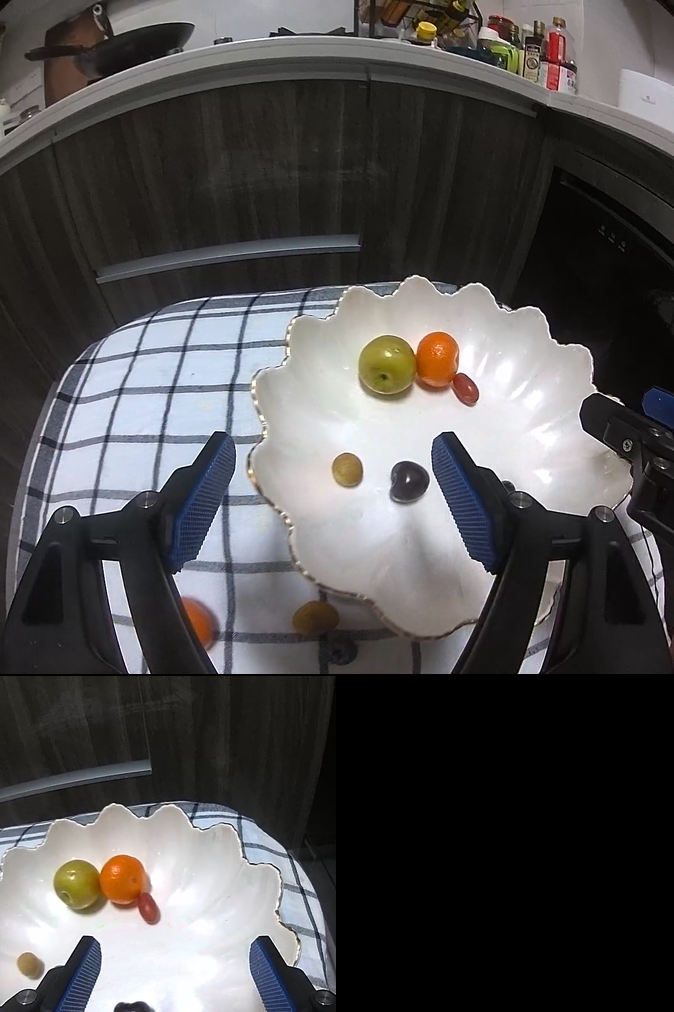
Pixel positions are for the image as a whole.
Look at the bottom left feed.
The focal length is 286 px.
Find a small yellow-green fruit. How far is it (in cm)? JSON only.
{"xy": [30, 965], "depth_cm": 22.0}
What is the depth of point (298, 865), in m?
0.304
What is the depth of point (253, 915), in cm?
21.4
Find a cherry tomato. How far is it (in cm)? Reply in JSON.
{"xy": [148, 908], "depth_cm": 25.4}
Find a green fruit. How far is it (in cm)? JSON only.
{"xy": [77, 883], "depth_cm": 25.2}
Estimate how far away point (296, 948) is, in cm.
15.9
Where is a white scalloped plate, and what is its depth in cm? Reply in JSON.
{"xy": [217, 868], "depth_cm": 25.3}
